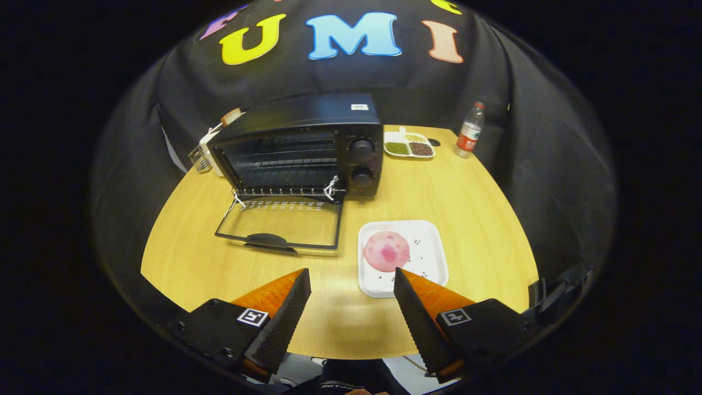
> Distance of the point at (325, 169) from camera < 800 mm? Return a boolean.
true
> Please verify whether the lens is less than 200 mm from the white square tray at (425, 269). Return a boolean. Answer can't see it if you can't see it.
false
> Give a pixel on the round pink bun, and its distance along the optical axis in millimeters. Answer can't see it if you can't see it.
(386, 250), 303 mm
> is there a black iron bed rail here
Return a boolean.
false
